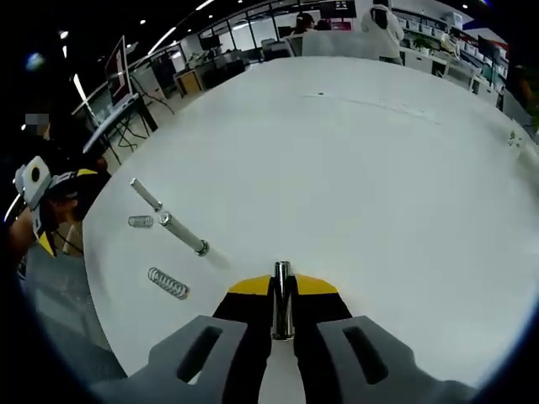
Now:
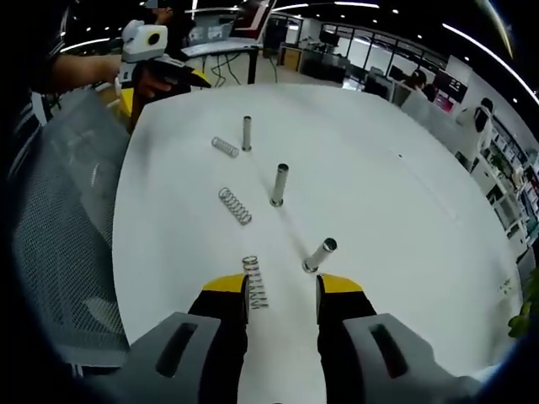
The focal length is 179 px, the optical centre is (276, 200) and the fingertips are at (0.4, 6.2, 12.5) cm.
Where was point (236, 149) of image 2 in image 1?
[148, 217]
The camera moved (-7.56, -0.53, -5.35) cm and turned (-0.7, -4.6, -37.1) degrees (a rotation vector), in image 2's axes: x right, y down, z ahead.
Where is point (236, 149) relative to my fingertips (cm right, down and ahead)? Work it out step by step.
In image 1: (148, 217)
Lens distortion: too large to triangulate
Depth by eye ~ 26.6 cm
Right of the camera ~ -6.2 cm
Down from the camera ~ -8.0 cm
From the fingertips = (right, down, depth) - fingertips = (-6.2, -8.0, 26.6) - (0.4, 6.2, 12.5) = (-6.6, -14.2, 14.1) cm
Would the fingertips close on that exact spot? no
